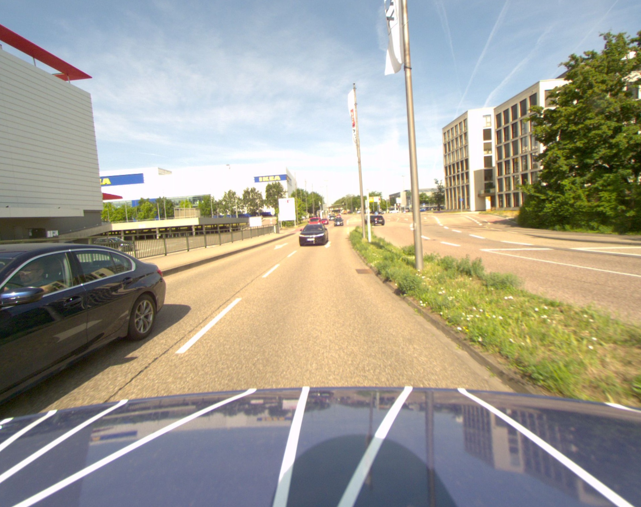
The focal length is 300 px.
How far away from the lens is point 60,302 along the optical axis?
3173 millimetres

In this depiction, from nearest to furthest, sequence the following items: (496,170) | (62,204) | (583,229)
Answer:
(583,229), (62,204), (496,170)

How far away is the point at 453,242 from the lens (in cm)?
1999

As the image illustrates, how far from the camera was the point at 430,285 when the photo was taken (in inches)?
285

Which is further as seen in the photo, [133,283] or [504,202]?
[504,202]

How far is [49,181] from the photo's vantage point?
43526 mm

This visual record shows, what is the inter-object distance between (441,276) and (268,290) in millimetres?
4472

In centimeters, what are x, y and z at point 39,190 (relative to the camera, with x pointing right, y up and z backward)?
(-4127, 918, -4204)

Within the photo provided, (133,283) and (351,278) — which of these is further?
(351,278)

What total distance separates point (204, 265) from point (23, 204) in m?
45.0

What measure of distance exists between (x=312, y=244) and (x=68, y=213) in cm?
4012

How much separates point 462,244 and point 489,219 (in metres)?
26.8

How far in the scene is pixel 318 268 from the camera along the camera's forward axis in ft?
39.1

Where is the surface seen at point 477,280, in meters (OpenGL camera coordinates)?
(3.34, -0.56, -6.72)

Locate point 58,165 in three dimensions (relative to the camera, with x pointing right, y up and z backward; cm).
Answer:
(-4142, 1388, -4503)

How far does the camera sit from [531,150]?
58.3 m

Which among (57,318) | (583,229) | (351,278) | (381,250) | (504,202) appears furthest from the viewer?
(504,202)

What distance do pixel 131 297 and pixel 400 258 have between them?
9254 millimetres

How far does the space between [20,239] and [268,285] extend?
50.6 m

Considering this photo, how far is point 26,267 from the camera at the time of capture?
2.93 m

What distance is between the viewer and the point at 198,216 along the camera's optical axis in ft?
183

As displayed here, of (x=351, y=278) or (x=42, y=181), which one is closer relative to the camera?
(x=351, y=278)

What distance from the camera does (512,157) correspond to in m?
64.2
